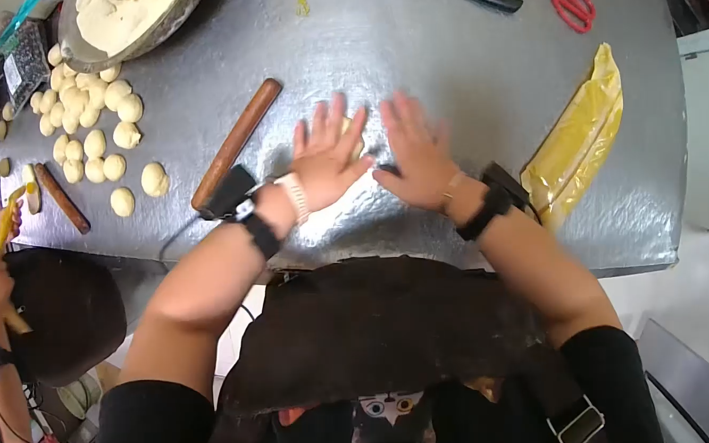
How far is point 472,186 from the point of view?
35.9 cm

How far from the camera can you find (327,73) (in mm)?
440

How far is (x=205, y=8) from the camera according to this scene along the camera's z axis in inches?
16.63

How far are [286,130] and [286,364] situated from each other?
0.35m

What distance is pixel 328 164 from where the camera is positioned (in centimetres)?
38.7

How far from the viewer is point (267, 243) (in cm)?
36.4

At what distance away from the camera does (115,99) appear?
445 millimetres

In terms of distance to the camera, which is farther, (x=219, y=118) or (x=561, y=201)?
(x=219, y=118)

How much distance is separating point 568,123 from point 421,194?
0.27m

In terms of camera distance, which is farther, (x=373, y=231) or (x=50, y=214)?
(x=50, y=214)

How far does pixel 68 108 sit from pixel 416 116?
66.5cm

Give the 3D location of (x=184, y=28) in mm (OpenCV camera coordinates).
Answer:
(-284, -331, 433)

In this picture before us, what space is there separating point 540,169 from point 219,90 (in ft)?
1.64

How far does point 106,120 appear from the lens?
0.48m

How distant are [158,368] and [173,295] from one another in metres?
0.07

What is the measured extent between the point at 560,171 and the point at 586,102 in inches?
5.10

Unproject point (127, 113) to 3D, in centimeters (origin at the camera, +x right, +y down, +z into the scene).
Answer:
(-39.2, -19.1, 45.0)

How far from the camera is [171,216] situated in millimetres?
506

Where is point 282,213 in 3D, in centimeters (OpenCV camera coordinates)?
(-7.9, -0.9, 35.7)

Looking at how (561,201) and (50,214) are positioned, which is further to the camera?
(50,214)

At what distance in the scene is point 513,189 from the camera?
1.219ft
